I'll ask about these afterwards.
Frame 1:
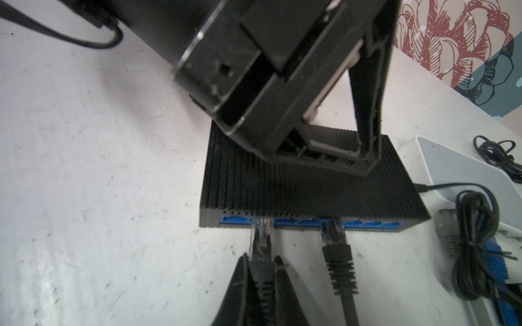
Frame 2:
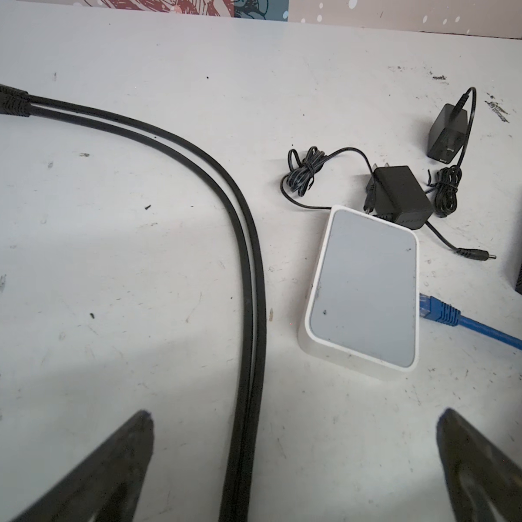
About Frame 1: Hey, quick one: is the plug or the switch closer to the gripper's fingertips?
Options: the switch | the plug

the plug

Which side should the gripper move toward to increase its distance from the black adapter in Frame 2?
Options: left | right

left

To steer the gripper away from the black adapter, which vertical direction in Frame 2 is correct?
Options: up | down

down

